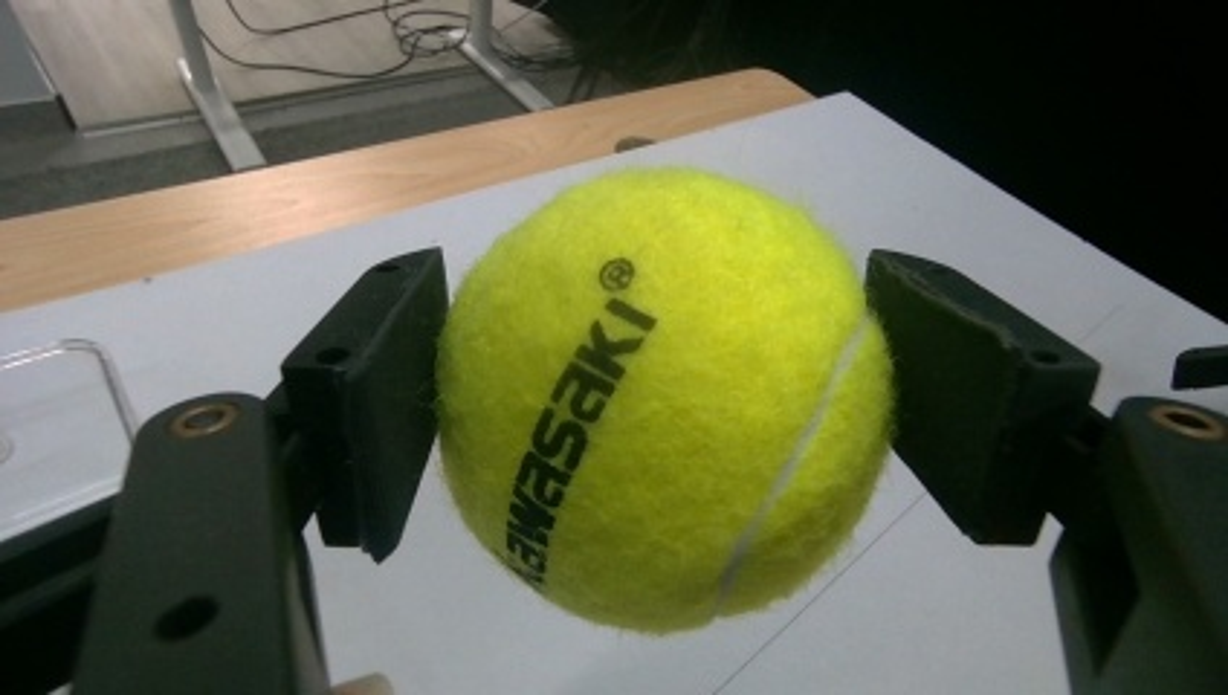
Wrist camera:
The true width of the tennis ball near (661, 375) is 5 cm.
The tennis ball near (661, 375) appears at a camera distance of 6 cm.
